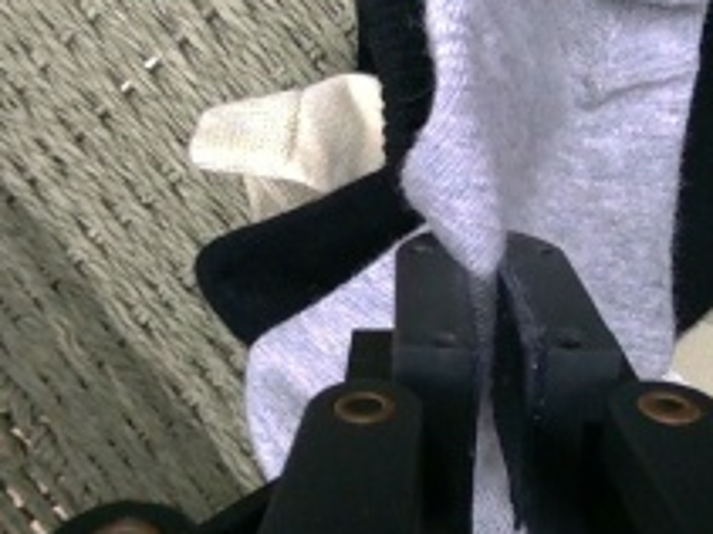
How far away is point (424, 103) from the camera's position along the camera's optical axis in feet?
0.444

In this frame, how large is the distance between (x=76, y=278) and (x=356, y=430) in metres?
0.160

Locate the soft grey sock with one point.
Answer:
(572, 59)

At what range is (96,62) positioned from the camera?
20.0cm

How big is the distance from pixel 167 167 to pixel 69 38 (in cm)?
4.4

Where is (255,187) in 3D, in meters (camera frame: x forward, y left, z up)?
(0.153, 0.021, 0.016)

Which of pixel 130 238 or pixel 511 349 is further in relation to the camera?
pixel 130 238

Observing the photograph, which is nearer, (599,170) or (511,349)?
(511,349)

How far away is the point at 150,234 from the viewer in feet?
0.667

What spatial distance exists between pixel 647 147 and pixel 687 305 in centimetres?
3.9

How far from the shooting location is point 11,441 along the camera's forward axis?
0.689 feet

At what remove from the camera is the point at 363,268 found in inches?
5.25

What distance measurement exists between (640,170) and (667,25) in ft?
0.092

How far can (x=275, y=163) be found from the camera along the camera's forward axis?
13.1cm

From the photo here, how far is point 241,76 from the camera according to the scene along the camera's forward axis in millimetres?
192

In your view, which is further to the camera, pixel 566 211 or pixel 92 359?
pixel 92 359

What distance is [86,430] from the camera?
0.215 metres

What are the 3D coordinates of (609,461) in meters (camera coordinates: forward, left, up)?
(0.070, -0.024, -0.019)
